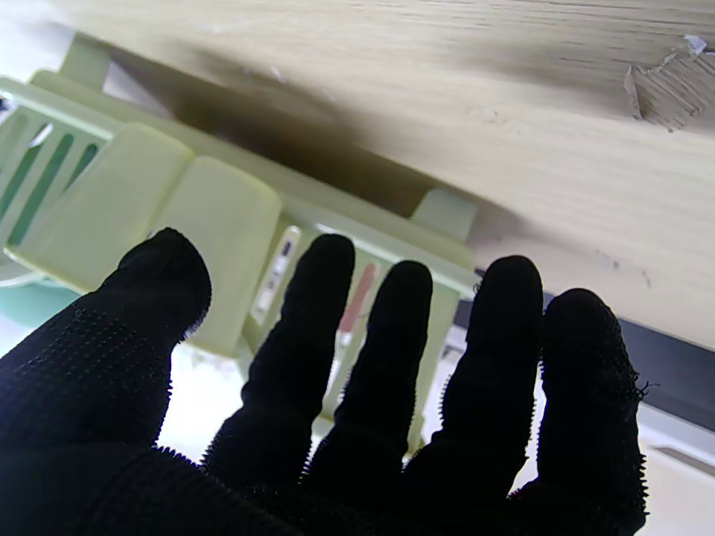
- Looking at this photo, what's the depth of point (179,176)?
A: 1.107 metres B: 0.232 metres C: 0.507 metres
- B
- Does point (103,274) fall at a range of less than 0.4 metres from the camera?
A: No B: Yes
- B
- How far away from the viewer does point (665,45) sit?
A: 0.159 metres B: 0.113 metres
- B
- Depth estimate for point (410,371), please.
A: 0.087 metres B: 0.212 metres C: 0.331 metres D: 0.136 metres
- D
